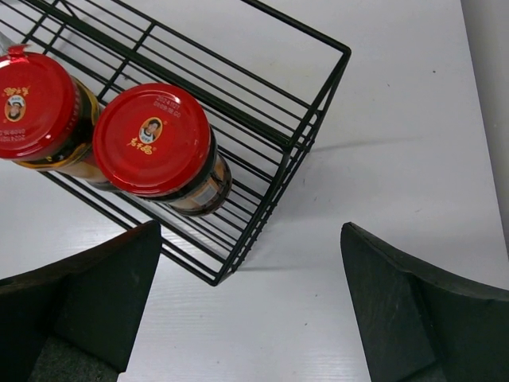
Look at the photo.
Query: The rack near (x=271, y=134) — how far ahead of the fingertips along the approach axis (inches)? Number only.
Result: 3.0
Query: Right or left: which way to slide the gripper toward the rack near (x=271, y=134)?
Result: right
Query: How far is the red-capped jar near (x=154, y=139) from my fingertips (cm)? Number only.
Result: 7.4
